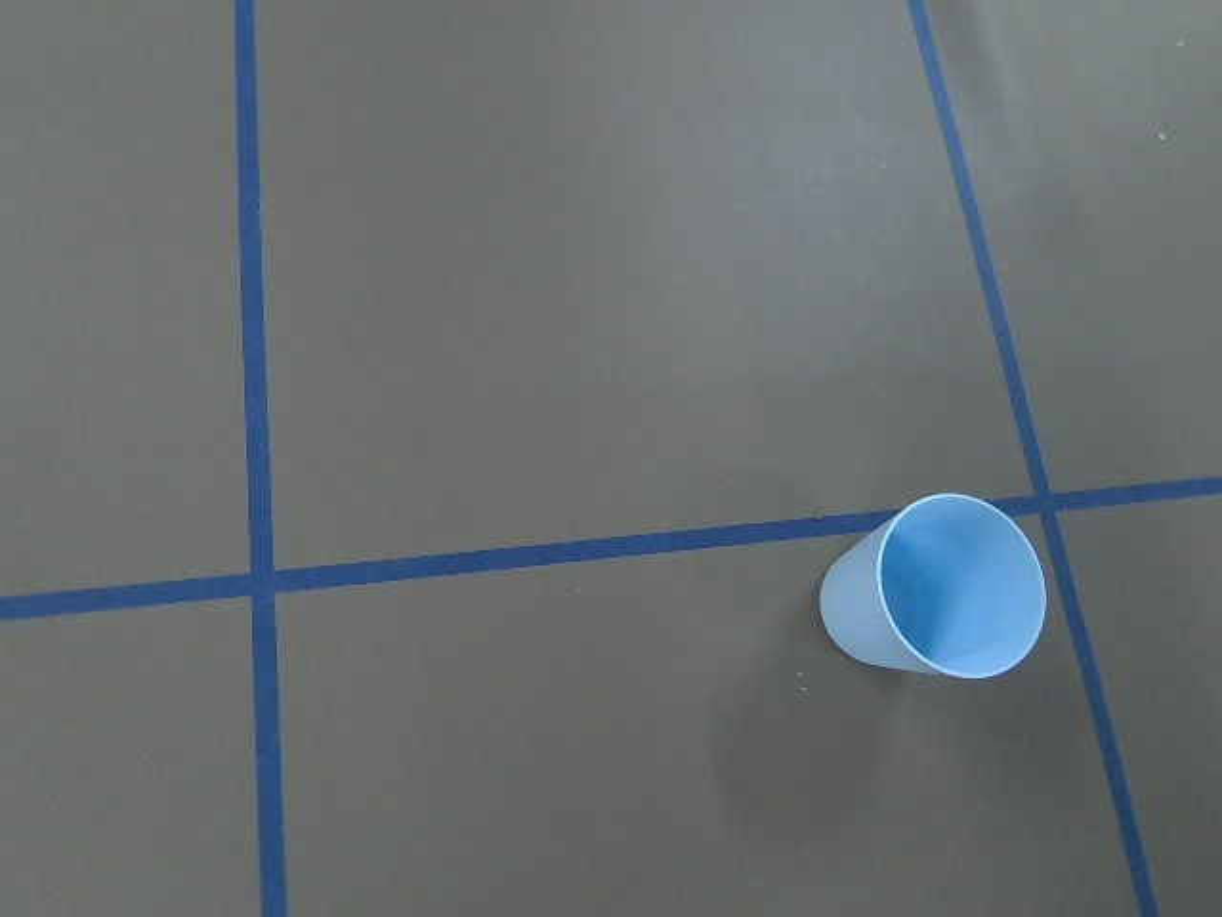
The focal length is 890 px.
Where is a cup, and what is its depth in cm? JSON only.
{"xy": [940, 593], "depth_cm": 43.9}
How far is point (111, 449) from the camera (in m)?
0.403
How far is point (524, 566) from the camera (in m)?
0.424
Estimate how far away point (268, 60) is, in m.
0.468
